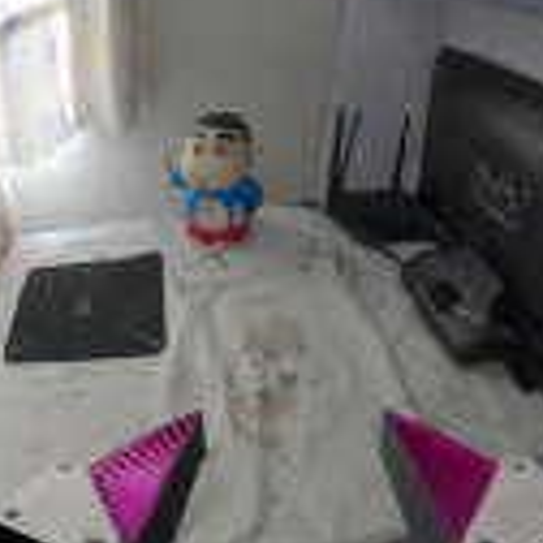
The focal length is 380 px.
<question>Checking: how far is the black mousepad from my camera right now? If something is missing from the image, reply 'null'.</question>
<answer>502 mm</answer>
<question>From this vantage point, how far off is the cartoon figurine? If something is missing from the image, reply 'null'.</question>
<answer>548 mm</answer>
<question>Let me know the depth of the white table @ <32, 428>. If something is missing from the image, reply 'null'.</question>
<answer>355 mm</answer>
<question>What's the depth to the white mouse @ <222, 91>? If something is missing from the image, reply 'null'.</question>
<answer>null</answer>
